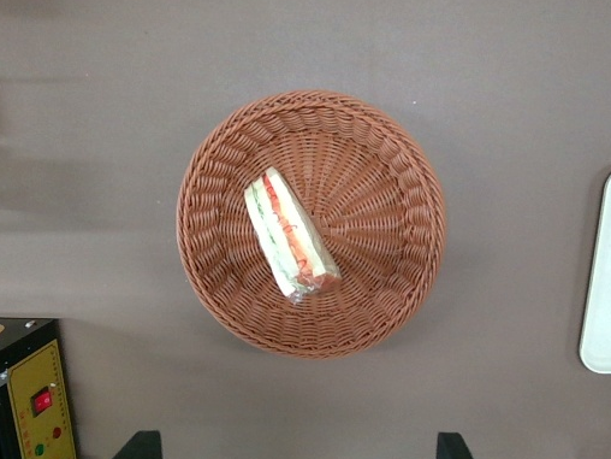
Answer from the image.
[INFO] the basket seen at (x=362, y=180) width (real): 11 in.
